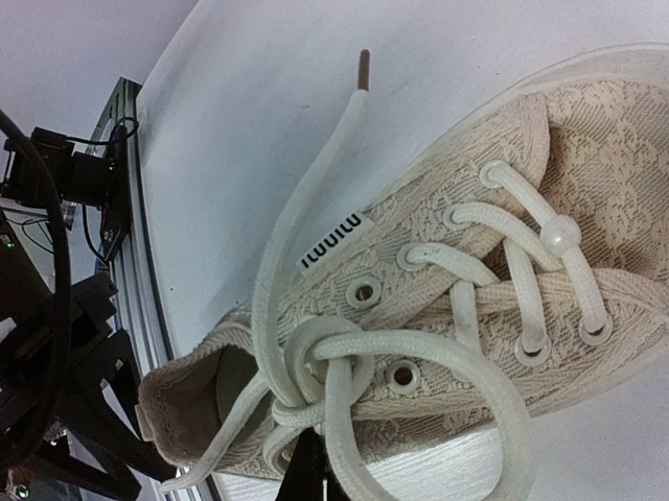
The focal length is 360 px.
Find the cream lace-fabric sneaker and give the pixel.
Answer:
(439, 271)

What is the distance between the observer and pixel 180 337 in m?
0.27

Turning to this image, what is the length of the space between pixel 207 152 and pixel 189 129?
5.7 centimetres

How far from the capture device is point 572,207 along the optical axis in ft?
0.28

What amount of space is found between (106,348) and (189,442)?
6.1 cm

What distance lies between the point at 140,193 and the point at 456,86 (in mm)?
352

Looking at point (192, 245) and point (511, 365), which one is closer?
point (511, 365)

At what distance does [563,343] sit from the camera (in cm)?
6.8

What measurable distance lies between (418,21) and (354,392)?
0.614 feet

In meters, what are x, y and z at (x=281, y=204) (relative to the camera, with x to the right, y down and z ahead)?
(-0.027, -0.028, 0.213)

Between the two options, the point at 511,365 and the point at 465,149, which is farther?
the point at 465,149

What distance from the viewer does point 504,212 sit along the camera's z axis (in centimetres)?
7.8

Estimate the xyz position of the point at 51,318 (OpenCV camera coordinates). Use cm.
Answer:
(-10.5, 2.6, 10.8)

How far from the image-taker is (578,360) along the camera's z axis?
6.7 centimetres

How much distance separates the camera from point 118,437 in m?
0.12

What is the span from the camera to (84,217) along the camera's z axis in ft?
1.61

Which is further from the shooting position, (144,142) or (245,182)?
(144,142)

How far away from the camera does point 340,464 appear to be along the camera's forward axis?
66mm
